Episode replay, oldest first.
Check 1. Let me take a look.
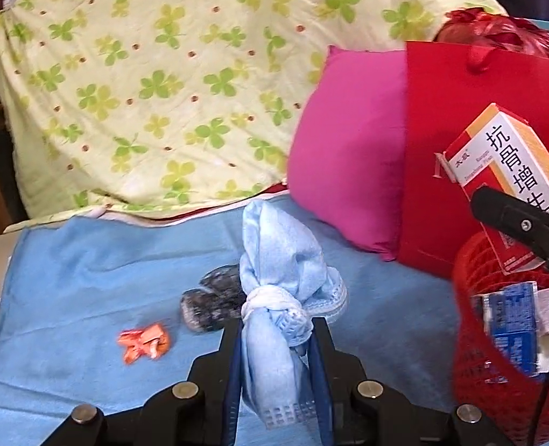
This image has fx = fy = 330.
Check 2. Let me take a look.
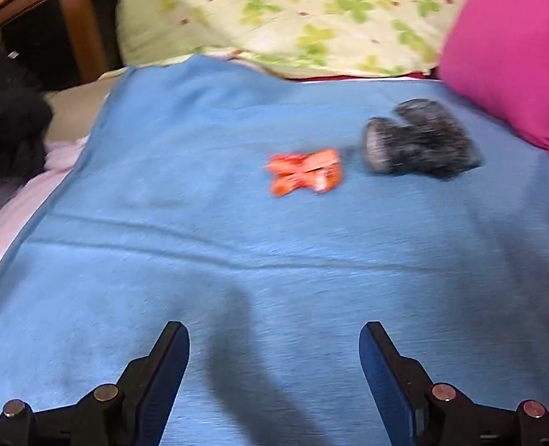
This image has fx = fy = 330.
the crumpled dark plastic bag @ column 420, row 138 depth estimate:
30.4 centimetres
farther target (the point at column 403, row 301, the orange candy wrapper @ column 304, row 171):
The orange candy wrapper @ column 304, row 171
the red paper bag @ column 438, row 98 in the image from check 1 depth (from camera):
33.4 centimetres
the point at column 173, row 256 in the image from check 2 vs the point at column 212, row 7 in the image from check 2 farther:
The point at column 212, row 7 in the image from check 2
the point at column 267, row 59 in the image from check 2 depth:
67.1 centimetres
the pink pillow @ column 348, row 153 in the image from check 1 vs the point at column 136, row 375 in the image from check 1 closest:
The point at column 136, row 375 in the image from check 1
